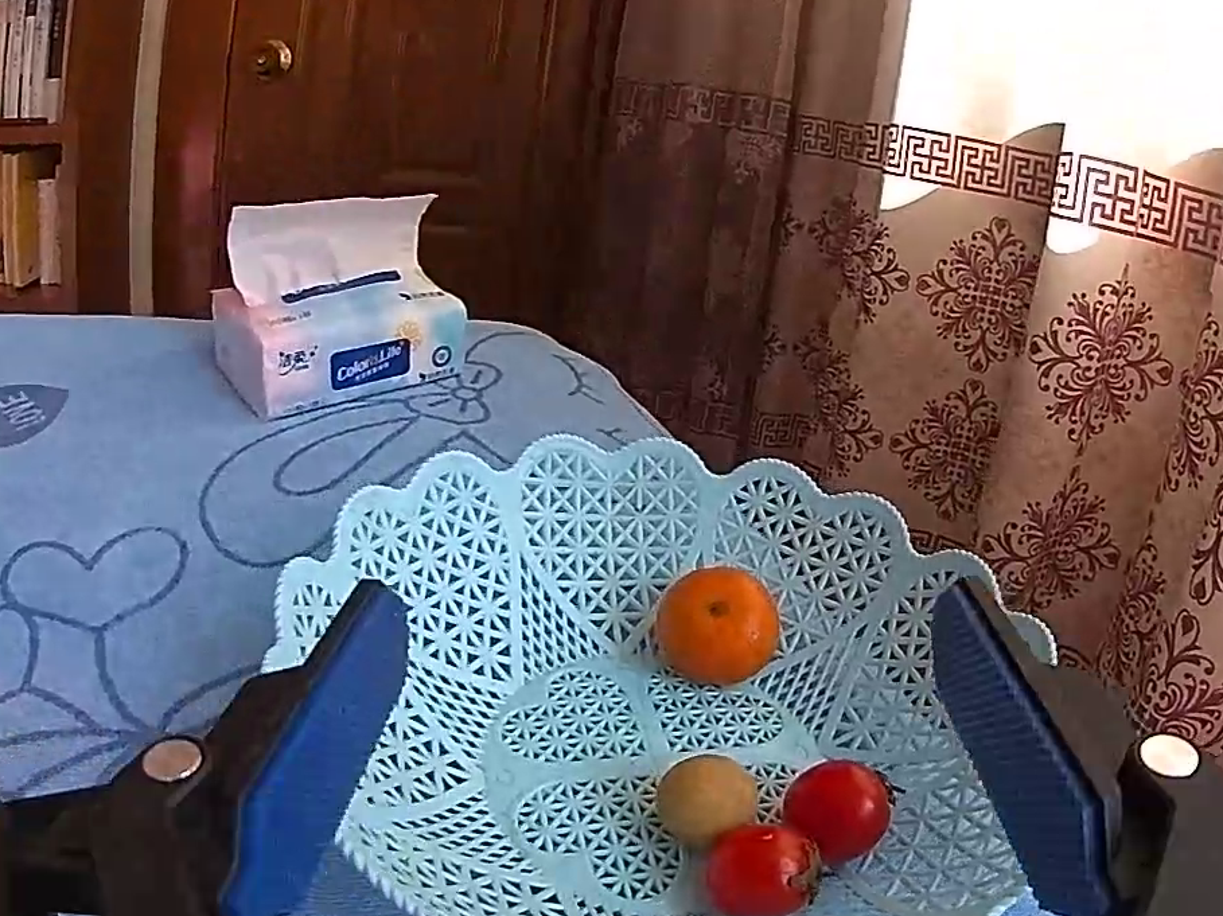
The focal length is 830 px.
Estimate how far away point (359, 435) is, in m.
0.39
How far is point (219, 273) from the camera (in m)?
1.30
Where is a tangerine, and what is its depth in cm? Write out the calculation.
Location: (720, 626)
Edge pixels: (655, 625), (779, 625)
Apparent span = 779 − 655 = 124 px
Actual span ≈ 4.0 cm
Depth = focal length × actual span ÷ apparent span = 830 × 4.0 ÷ 124 = 26.8 cm
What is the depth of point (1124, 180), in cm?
50.7
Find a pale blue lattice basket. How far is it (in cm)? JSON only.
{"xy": [495, 814], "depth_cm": 20.0}
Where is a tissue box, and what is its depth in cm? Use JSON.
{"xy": [361, 340], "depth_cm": 41.7}
